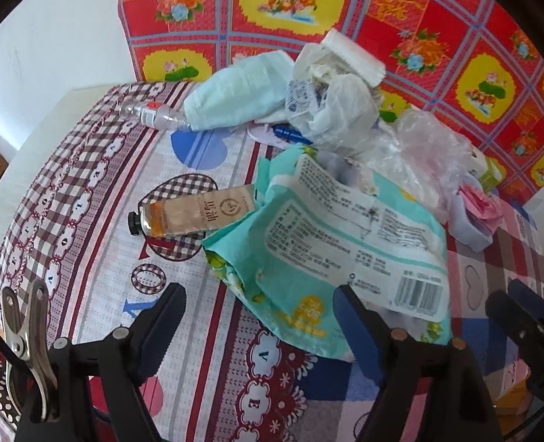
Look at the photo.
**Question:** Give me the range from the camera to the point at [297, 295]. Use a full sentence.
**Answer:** Looking through the camera, the point at [297, 295] is about 15.1 cm away.

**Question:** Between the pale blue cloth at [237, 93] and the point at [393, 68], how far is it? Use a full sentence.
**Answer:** As the crow flies, the point at [393, 68] to the pale blue cloth at [237, 93] is 20.2 cm.

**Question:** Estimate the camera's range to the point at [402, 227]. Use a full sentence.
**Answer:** The distance between the lens and the point at [402, 227] is 17.5 cm.

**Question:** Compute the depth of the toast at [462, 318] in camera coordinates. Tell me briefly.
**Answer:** I don't see any toast in this image.

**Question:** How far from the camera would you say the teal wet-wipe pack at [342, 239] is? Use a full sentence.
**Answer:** The teal wet-wipe pack at [342, 239] is at a depth of 17.4 cm.

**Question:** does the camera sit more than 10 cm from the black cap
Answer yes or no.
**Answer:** Yes.

